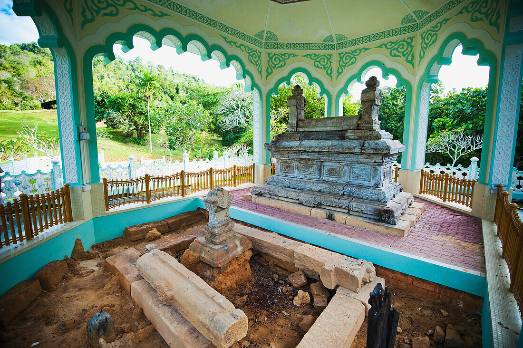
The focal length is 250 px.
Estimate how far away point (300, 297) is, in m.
3.680
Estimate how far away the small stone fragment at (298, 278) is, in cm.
403.1
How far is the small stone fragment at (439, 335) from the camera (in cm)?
288.3
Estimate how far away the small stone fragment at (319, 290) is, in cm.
369.9
